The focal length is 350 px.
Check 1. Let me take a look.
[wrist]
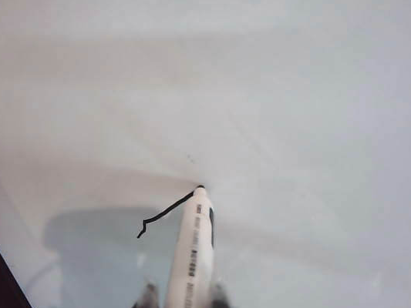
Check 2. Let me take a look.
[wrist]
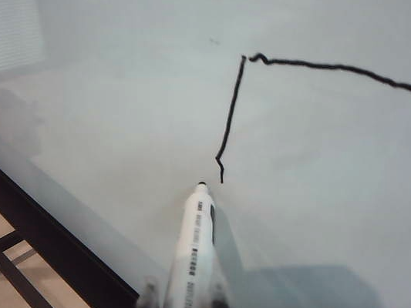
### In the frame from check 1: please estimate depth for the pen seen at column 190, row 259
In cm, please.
Approximately 11.7cm.

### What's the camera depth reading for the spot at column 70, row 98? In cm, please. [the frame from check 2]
Approximately 27.2cm.

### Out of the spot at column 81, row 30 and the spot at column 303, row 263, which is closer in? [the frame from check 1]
The spot at column 303, row 263.

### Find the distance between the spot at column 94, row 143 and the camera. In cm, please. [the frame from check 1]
Approximately 23.5cm.

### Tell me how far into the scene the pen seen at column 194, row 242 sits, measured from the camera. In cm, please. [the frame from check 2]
Approximately 12.7cm.

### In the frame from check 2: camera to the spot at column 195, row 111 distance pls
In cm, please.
Approximately 18.1cm.

